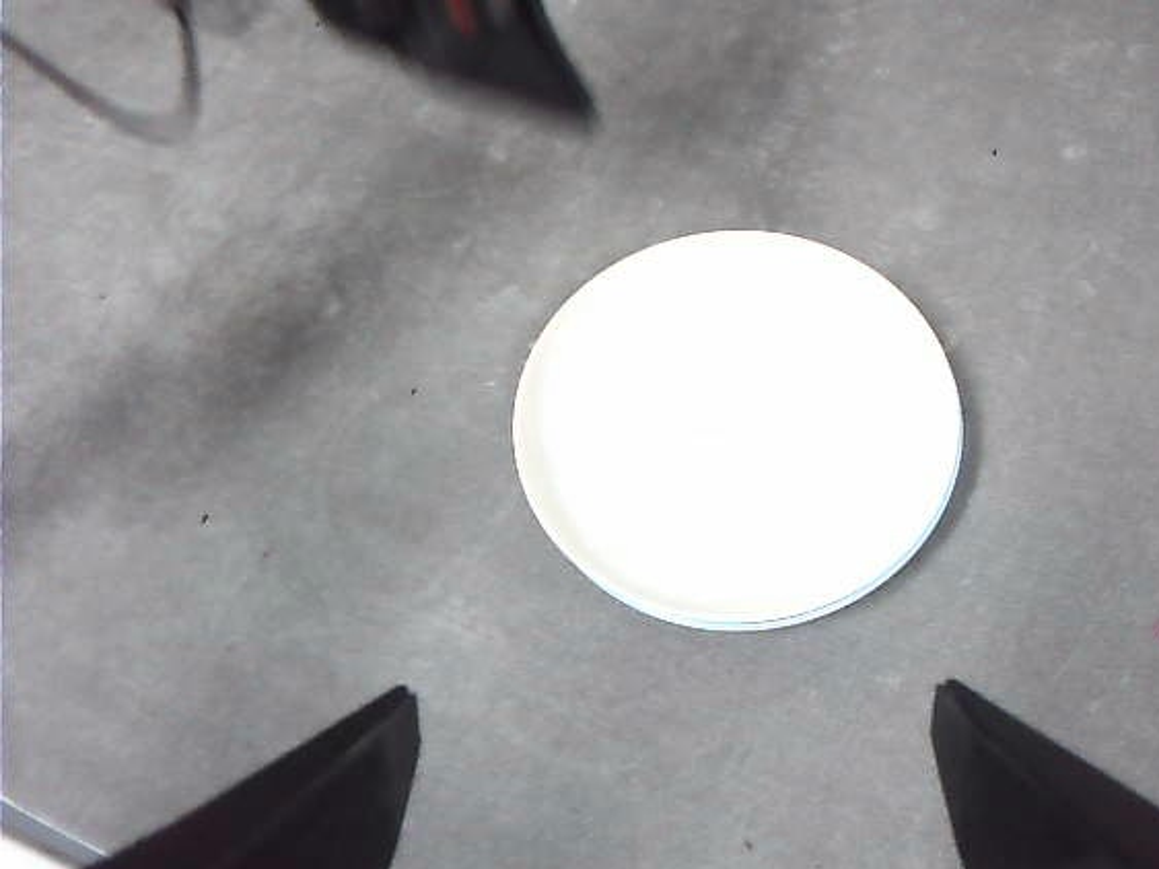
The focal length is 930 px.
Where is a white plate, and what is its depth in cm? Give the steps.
Pixel: (738, 410)
Edges: (513, 430), (960, 430)
Size in pixels = 960 - 513 = 447 px
Real size ~ 20.9 cm
Depth = focal length * real size / size in pixels = 930 * 20.9 / 447 = 43.5 cm
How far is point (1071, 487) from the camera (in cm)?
42.2
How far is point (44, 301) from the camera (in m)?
0.550
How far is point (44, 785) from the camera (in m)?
0.422
